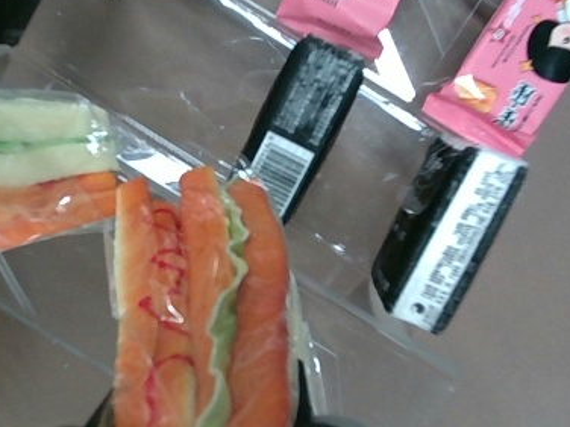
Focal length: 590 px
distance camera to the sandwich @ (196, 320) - 15 cm
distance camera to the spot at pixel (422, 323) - 24 cm
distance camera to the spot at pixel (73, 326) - 39 cm
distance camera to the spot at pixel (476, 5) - 35 cm
